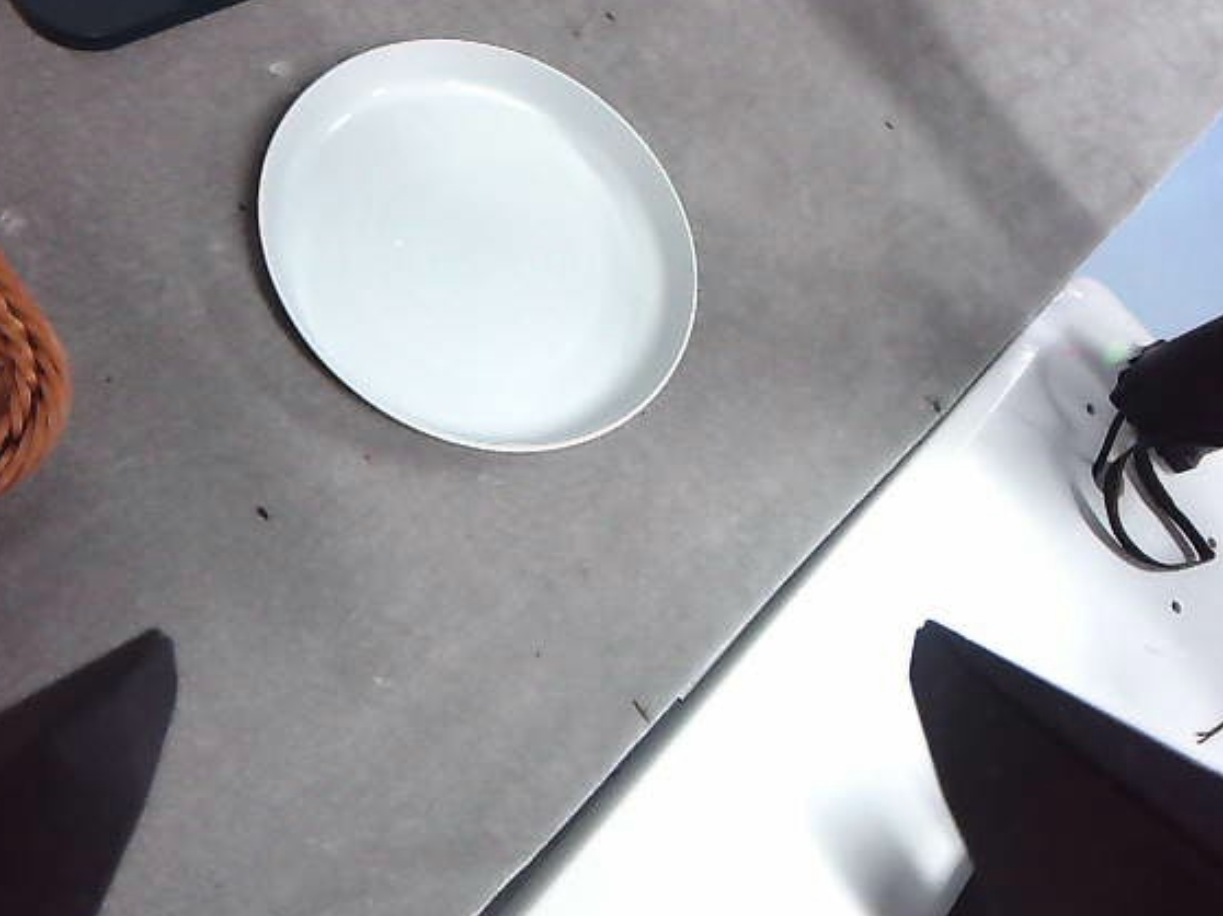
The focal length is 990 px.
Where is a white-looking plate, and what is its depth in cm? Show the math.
Pixel: (478, 248)
Opposite edges: (285, 117), (670, 373)
Span in the image = sqrt((670 - 285)^2 + (373 - 117)^2) = 462 px
Actual span: about 19.0 cm
Distance = focal length * actual span / span in the image = 990 * 19.0 / 462 = 40.7 cm
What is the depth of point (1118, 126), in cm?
62.7
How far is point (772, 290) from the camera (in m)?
0.48
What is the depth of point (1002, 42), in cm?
61.2
